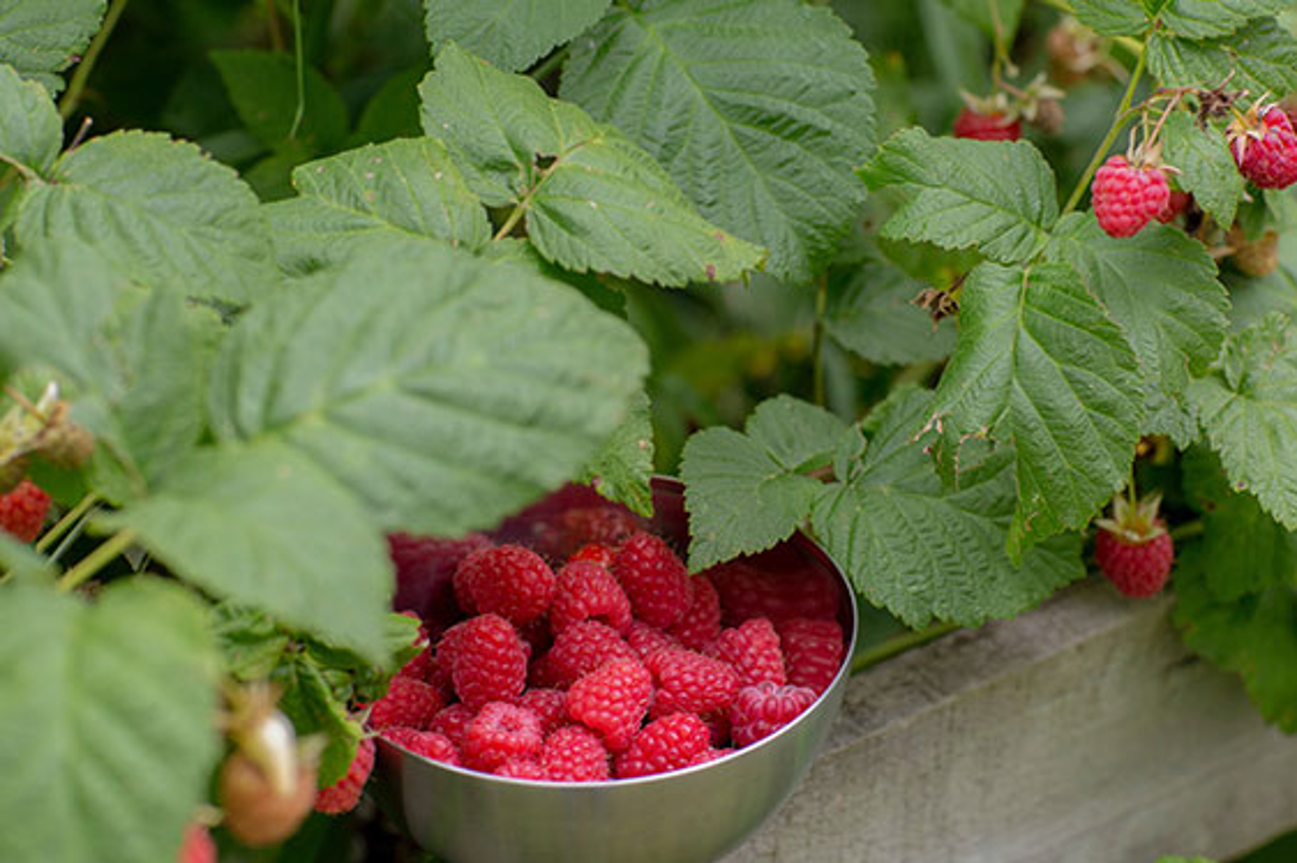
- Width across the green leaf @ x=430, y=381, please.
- about 5 centimetres
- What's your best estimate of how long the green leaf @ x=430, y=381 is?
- about 8 centimetres
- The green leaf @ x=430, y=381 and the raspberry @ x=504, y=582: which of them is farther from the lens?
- the raspberry
